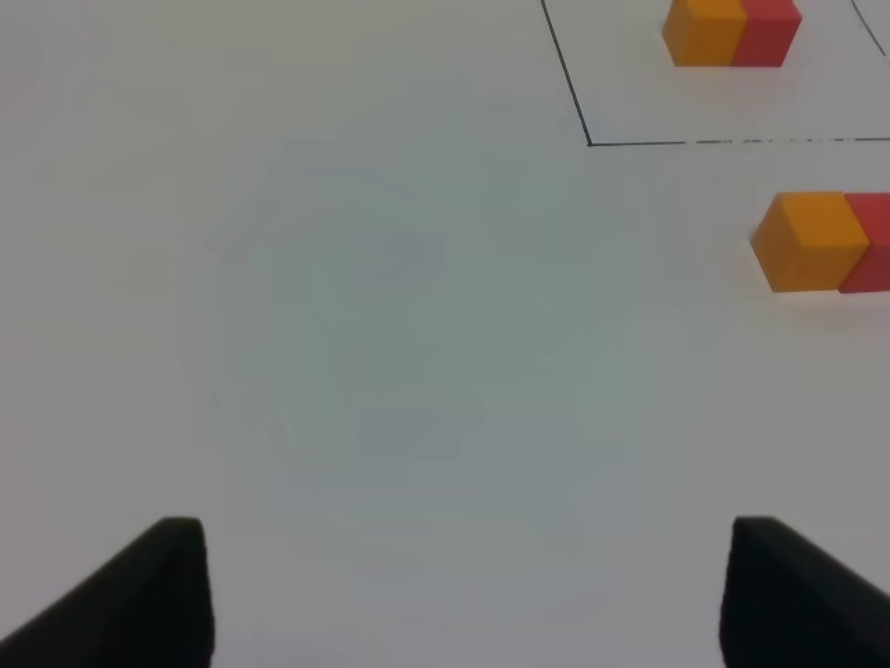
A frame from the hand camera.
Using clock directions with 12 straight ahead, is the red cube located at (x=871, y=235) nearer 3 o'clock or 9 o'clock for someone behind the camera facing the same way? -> 3 o'clock.
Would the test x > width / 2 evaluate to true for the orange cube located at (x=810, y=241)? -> Yes.
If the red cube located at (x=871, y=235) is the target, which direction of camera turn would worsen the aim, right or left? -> Left.
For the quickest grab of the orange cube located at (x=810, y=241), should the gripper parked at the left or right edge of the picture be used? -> Right.
